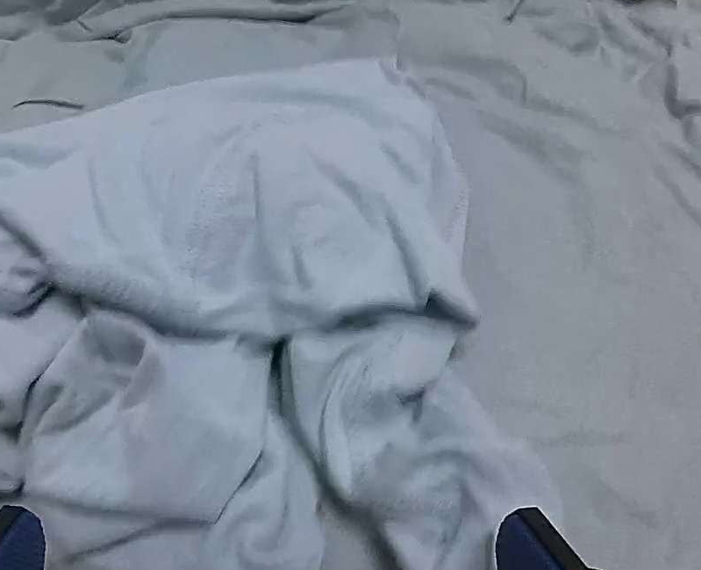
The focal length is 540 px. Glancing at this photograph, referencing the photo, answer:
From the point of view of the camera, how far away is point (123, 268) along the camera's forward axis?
0.455 feet

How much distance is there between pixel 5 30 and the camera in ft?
0.941

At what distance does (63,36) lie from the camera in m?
0.290

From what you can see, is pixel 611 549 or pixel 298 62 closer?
pixel 611 549

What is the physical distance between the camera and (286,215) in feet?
0.551

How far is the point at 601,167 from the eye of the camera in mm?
241

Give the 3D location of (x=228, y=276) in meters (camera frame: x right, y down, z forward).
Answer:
(-0.035, -0.003, 0.155)

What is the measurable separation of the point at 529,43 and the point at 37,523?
1.134ft

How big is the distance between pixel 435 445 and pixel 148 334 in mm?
81

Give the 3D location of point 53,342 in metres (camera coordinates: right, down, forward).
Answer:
(-0.080, 0.014, 0.131)

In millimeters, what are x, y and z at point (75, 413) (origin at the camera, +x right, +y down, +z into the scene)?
(-73, 33, 128)

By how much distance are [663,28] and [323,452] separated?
432mm

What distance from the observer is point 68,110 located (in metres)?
0.234

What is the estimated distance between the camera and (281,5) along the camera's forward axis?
318 millimetres

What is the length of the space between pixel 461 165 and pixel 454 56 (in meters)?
0.098

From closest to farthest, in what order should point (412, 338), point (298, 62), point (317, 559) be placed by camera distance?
point (317, 559)
point (412, 338)
point (298, 62)

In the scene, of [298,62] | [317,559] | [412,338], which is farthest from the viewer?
[298,62]

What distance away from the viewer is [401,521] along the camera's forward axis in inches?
4.96

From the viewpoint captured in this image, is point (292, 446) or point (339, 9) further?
point (339, 9)

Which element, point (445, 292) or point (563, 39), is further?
point (563, 39)

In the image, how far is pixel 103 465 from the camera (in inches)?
4.80

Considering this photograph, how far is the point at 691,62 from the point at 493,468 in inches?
14.20

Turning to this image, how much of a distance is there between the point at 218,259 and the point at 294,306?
0.027m
